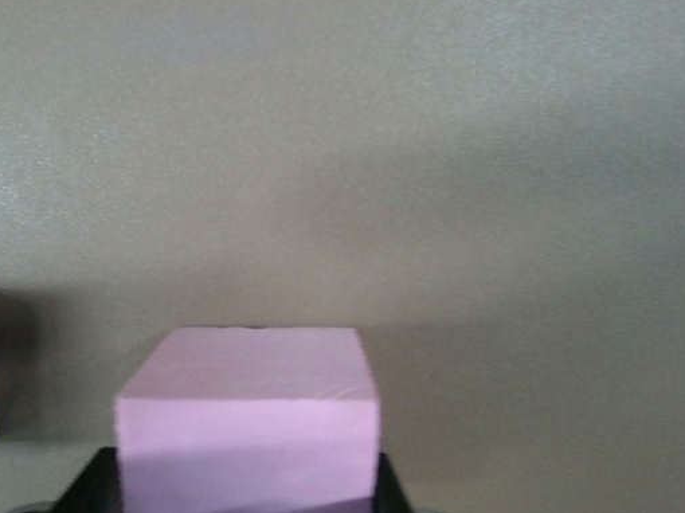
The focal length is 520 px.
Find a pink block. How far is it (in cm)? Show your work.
Pixel: (249, 426)
Opposite edges: (121, 467), (374, 467)
Apparent size = 374 - 121 = 253 px
Real size ~ 5.9 cm
Distance = focal length * real size / apparent size = 520 * 5.9 / 253 = 12.1 cm
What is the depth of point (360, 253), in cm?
17.2
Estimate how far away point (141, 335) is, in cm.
18.1
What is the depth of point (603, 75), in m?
0.157
